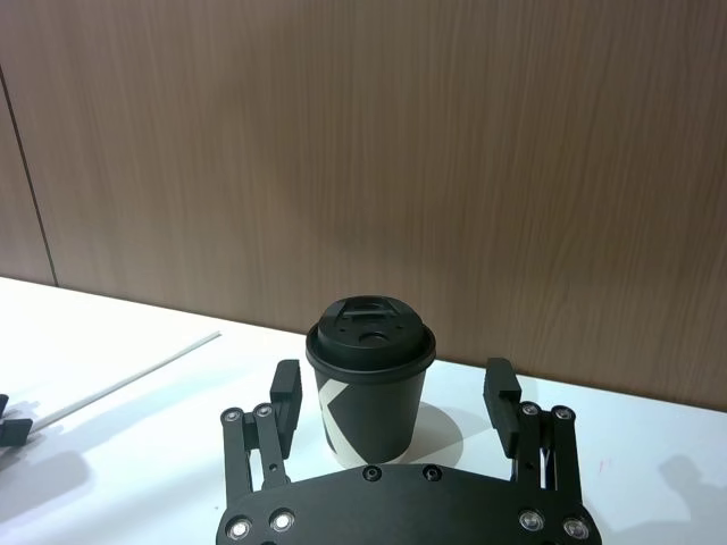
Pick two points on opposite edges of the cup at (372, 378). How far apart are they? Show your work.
Physical span ≈ 7.1 cm
Opposite edges: (318, 386), (425, 372)
Span in the image = sqrt((425 - 318)^2 + (386 - 372)^2) = 108 px
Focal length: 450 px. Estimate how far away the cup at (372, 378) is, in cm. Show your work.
Depth = focal length * physical span / span in the image = 450 * 7.1 / 108 = 29.6 cm
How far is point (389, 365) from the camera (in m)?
0.274
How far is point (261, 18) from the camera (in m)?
0.393
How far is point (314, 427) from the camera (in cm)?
36.5
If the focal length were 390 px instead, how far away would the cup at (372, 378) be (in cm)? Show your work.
Depth = focal length * physical span / span in the image = 390 * 7.1 / 108 = 25.6 cm
